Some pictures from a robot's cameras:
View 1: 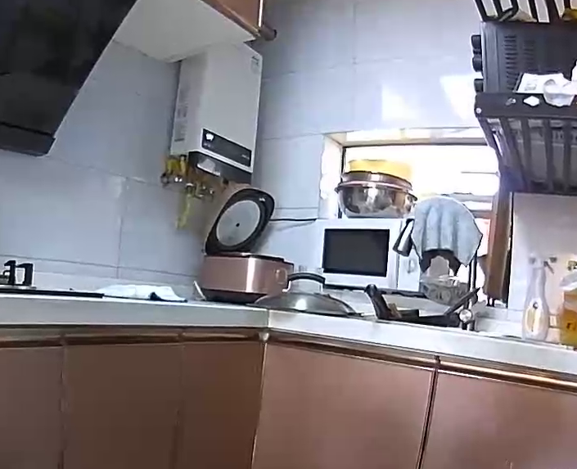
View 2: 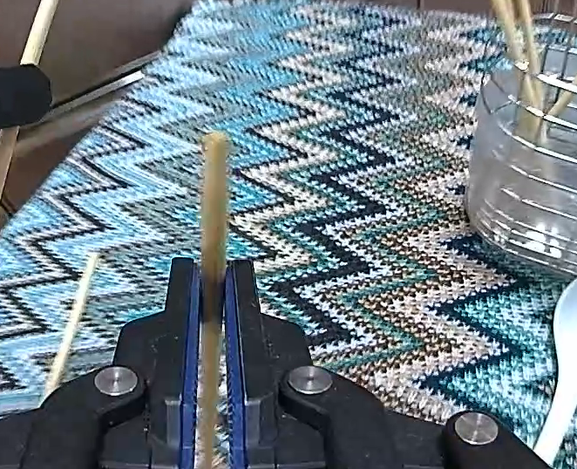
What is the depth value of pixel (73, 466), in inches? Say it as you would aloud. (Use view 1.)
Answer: thirty inches
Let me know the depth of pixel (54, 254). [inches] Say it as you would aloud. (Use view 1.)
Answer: fifty-four inches
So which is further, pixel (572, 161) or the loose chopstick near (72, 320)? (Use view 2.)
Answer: the loose chopstick near (72, 320)
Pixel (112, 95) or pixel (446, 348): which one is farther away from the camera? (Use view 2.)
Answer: pixel (112, 95)
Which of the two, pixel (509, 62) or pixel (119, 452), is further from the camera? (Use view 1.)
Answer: pixel (509, 62)
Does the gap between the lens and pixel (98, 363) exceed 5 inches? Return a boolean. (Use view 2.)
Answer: true
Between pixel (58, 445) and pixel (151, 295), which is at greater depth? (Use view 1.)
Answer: pixel (151, 295)
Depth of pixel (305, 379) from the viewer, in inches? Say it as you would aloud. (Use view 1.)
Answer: forty-seven inches
